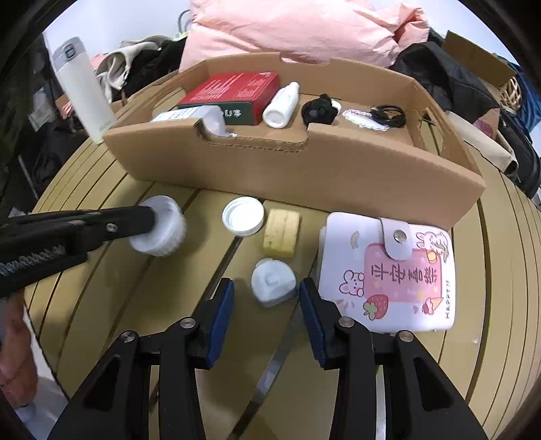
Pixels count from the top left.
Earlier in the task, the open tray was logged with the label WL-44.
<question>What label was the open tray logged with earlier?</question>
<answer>The open tray was logged with the label WL-44.</answer>
<question>Along the viewing direction, how far away is the red box at column 236, row 90 in cm? Round it. Say it as you would aloud.</question>
<answer>Twenty centimetres.</answer>
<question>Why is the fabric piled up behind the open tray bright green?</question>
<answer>The fabric behind the tray is actually pink, not green.</answer>
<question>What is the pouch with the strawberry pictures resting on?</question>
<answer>the striped wooden table</answer>
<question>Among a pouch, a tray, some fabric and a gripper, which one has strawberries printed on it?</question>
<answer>pouch</answer>
